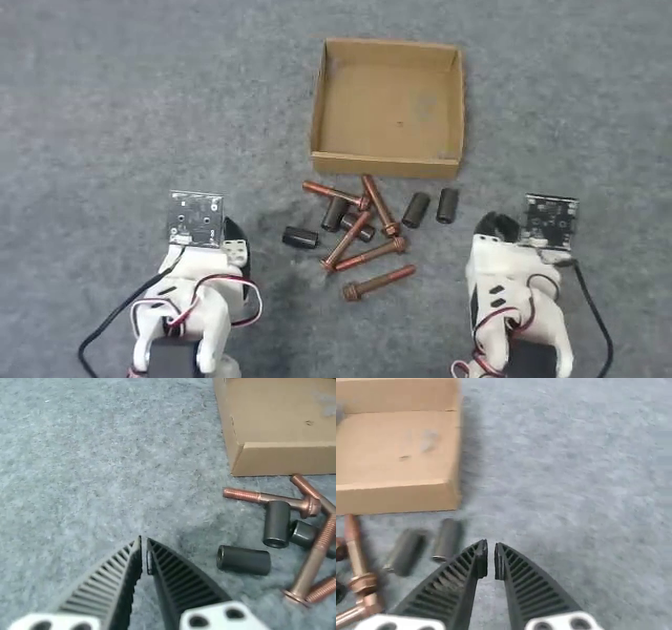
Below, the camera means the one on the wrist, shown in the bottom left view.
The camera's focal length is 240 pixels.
Determine whether the dark sleeve seen at 243,560 is narrower than 0.04 meters. (Y/N)
Answer:
Y
Can you estimate how long the dark sleeve seen at 243,560 is (m)?
Answer:
around 0.035 meters
depth of the dark sleeve seen at 243,560
Give it in m.
Answer:
around 0.157 meters
